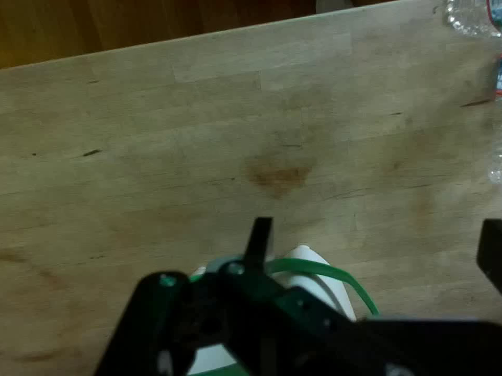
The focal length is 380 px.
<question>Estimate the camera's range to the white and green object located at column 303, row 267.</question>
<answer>40.2 centimeters.</answer>
